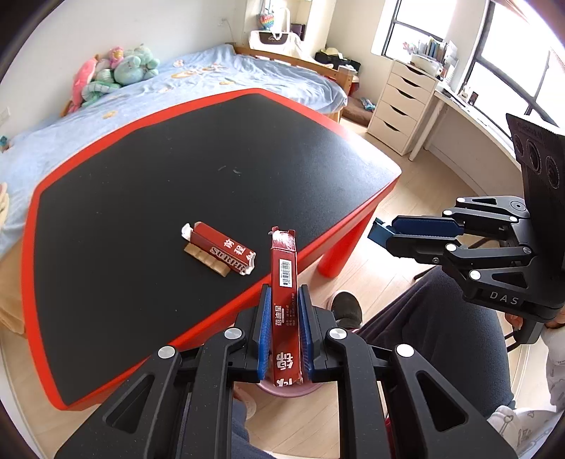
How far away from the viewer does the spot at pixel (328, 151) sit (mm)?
380
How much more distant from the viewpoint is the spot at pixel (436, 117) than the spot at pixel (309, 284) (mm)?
311
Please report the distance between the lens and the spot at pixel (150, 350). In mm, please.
163
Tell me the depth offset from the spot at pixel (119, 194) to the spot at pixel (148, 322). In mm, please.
-84
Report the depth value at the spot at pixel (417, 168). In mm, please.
1354
